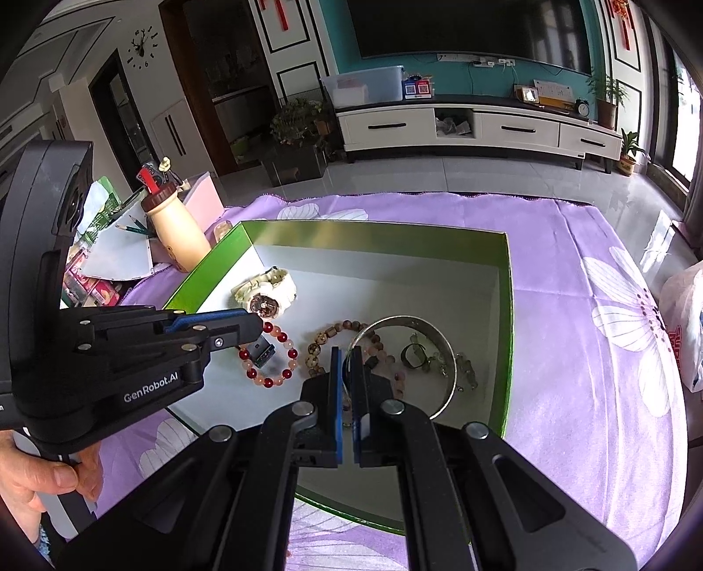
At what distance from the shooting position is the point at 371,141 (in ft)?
5.070

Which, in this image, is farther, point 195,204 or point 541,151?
point 541,151

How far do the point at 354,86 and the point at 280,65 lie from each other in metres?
0.685

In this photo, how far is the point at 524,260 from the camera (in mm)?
254

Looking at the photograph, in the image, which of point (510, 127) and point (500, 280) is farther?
point (510, 127)

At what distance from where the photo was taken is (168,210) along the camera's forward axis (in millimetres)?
322

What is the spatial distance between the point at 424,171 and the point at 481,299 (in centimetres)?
141.5

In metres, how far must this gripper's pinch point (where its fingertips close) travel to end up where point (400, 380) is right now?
0.084

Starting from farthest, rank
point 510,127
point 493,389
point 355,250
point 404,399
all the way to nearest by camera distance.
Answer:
point 510,127, point 355,250, point 404,399, point 493,389

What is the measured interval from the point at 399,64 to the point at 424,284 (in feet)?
6.100

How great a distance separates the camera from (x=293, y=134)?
165.6 centimetres

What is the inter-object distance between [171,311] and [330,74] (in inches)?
79.43

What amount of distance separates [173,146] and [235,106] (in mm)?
878

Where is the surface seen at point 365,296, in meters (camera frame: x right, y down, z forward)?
(0.018, 0.010, 0.266)

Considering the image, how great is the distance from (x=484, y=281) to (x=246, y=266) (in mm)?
261

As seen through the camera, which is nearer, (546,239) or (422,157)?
(546,239)

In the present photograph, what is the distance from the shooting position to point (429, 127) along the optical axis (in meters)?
1.381

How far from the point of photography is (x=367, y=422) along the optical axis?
0.076 meters

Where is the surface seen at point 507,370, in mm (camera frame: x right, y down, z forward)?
(82, 43, 116)

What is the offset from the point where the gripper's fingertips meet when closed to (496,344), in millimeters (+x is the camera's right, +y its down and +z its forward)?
(102, 4, 34)

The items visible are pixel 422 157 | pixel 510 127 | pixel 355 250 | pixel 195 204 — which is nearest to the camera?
pixel 355 250

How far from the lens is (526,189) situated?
1.135 m

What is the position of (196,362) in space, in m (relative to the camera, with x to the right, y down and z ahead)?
(-0.062, 0.031, 0.096)

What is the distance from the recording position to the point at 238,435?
0.224ft

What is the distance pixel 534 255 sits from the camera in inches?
10.05

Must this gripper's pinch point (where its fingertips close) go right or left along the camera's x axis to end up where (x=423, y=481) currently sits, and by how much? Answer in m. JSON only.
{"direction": "right", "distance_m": 0.016}

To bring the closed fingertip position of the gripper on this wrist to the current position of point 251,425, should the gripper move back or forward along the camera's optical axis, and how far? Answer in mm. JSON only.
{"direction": "forward", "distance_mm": 64}
